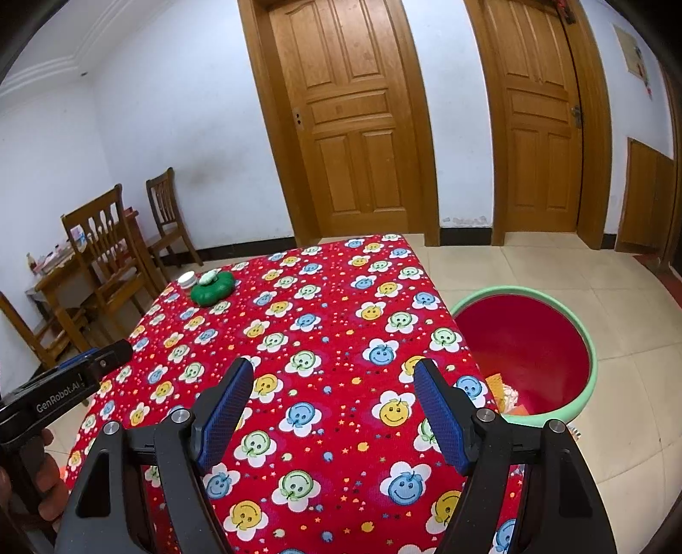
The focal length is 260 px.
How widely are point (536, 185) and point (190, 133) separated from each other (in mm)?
2528

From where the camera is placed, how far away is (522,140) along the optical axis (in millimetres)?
1276

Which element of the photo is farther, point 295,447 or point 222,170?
point 222,170

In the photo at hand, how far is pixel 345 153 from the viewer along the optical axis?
1.653 metres

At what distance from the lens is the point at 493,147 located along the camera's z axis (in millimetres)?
1200

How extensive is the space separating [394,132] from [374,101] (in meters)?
0.244

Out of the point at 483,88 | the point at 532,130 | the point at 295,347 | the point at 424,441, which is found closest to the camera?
the point at 424,441

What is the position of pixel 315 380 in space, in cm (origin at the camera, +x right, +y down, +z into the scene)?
(-2.6, 10.7, 26.0)

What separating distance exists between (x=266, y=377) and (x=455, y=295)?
1.131m

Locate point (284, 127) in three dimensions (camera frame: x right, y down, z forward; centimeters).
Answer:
(-36.0, -97.5, 149.5)

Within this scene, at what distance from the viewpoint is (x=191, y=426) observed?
6.3 cm

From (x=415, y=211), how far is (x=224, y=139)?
142.8cm

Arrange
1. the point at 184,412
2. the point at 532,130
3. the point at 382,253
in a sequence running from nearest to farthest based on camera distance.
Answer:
the point at 184,412, the point at 382,253, the point at 532,130

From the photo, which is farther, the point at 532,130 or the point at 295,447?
the point at 532,130

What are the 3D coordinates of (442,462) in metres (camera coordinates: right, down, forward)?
(0.080, 0.143, 0.158)

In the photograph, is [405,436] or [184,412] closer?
[184,412]

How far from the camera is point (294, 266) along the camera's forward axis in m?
0.494

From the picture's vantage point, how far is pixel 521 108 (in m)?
1.156

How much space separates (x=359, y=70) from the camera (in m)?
1.308

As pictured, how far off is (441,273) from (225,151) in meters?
1.626

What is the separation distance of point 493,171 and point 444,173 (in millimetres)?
309

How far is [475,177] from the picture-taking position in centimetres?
133.3

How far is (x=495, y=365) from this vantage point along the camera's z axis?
424 millimetres
